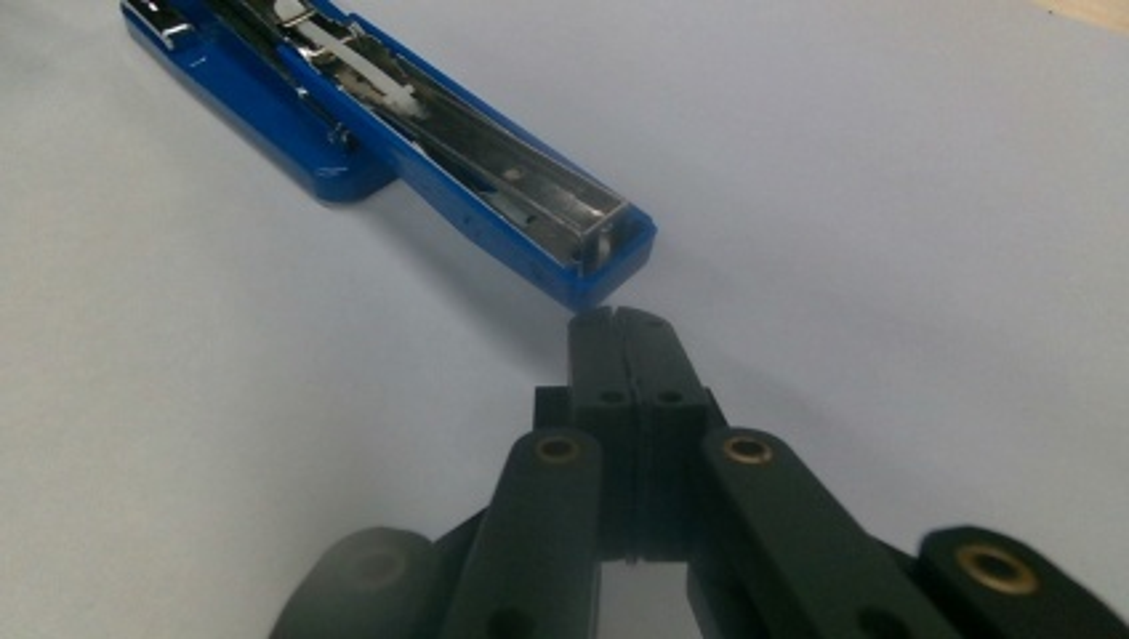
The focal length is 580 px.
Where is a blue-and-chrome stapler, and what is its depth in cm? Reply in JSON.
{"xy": [358, 115], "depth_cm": 14.2}
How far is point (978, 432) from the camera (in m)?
0.136
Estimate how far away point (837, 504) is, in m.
0.060
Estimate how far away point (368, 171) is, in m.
0.163
